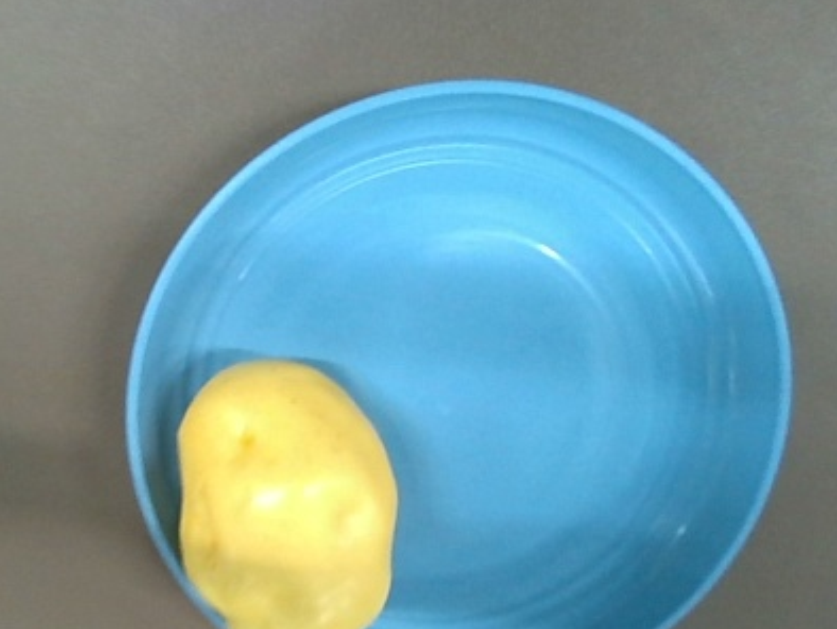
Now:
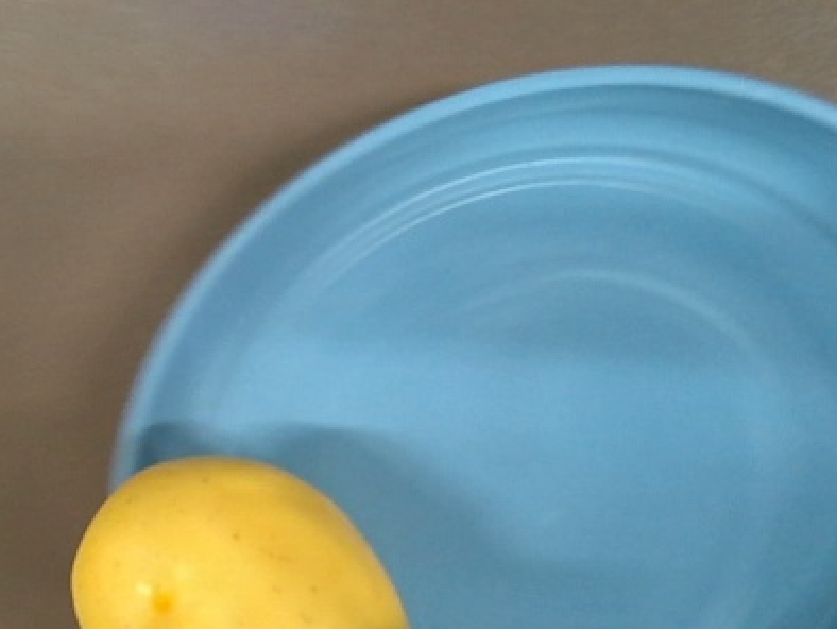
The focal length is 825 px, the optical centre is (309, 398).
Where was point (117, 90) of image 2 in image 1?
[142, 77]
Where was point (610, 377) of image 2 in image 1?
[490, 304]
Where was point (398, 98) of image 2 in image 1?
[345, 96]
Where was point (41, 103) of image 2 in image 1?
[84, 83]
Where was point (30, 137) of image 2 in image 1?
[74, 108]
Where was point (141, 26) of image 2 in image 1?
[162, 32]
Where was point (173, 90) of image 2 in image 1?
[182, 80]
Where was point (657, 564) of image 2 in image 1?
[522, 447]
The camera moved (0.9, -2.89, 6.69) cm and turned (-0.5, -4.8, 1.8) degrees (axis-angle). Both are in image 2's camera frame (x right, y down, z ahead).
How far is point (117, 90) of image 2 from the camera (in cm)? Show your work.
Match in image 1: (142, 77)
Lens distortion: small
Corrected for the turn = (142, 77) rotated by (0.5, 4.8, -1.8) degrees = (203, 77)
Parallax in x = 203 - 117 = 86 px
Pixels from centre = 203 - 309 = -106 px
Depth = (focal length * move right - pixels from centre * move ahead) / parallax = (825 * 0.9 - (-106) * 6.69) / 86 = (742.5 - (-709.14)) / 86 = 1451.64 / 86 = 16.9 cm
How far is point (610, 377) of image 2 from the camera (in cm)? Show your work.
Match in image 1: (490, 304)
Lens distortion: small
Corrected for the turn = (490, 304) rotated by (0.5, 4.8, -1.8) degrees = (561, 288)
Parallax in y = 288 - 377 = -89 px
Pixels from centre = 288 - 398 = -110 px
Depth = (focal length * move down - pixels from centre * move ahead) / parallax = (825 * (-2.89) - (-110) * 6.69) / (-89) = (-2384.25 - (-735.9)) / (-89) = -1648.35 / (-89) = 18.5 cm
